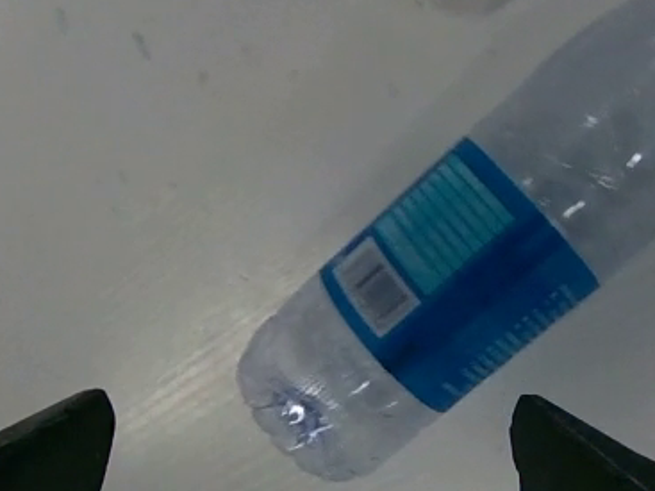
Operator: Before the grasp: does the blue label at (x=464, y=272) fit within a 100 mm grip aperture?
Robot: yes
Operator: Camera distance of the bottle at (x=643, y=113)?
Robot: 203 mm
